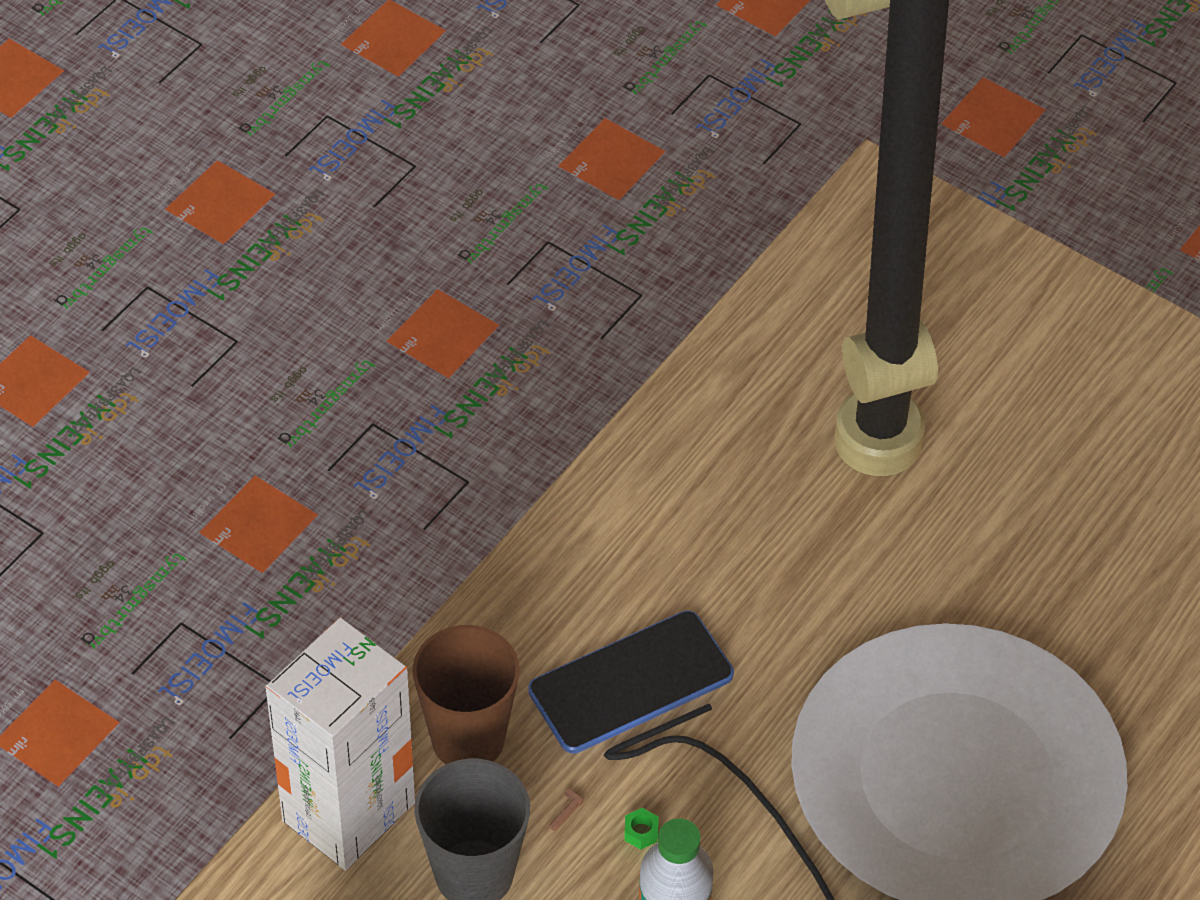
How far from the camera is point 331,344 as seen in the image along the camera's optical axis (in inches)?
143.50

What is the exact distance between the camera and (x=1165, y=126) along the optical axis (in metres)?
3.862

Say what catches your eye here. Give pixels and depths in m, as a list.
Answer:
- hex key [568, 809]: 2.490 m
- box [342, 742]: 2.321 m

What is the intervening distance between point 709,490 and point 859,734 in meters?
0.264

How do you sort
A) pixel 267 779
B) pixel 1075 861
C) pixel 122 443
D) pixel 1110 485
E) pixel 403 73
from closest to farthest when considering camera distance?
1. pixel 1075 861
2. pixel 1110 485
3. pixel 267 779
4. pixel 122 443
5. pixel 403 73

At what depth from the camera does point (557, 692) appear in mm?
2550

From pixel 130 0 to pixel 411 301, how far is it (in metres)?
0.593

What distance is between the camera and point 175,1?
3957mm

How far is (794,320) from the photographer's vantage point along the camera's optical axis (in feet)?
9.145

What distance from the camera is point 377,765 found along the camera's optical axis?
2.396 metres

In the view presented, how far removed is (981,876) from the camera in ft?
8.062

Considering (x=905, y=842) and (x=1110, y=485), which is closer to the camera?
(x=905, y=842)

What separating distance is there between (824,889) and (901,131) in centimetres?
57.7

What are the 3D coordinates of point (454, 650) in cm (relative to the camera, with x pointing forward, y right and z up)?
(249.0, -11.2, -15.5)

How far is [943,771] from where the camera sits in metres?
2.518

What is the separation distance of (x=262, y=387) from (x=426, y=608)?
0.352 metres

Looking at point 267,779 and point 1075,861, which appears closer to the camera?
point 1075,861

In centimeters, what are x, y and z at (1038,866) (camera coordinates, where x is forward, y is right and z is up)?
(246.0, 33.5, -31.8)
